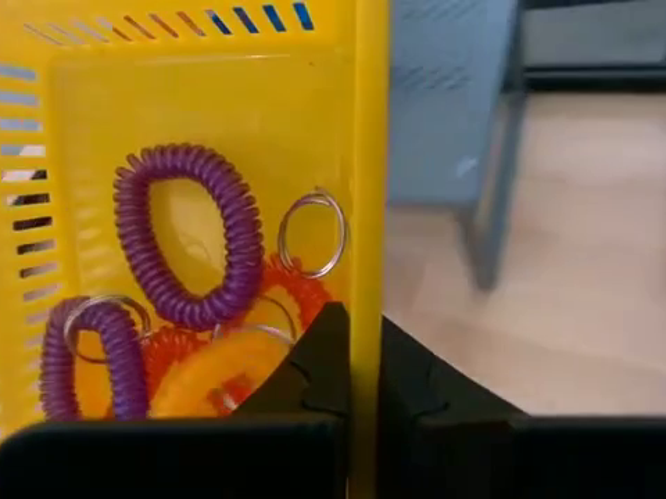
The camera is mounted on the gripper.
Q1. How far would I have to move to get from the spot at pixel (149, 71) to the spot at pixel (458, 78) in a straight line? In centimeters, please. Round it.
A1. 20 cm

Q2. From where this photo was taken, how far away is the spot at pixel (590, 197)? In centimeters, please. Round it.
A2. 37 cm

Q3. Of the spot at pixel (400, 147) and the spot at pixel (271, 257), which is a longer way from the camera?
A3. The spot at pixel (400, 147)

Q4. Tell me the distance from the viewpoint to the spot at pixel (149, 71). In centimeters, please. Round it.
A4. 17 cm

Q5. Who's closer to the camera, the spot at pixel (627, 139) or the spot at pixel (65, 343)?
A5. The spot at pixel (65, 343)

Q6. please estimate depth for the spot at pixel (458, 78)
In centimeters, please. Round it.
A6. 30 cm

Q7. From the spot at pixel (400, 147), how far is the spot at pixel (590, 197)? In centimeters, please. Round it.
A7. 19 cm

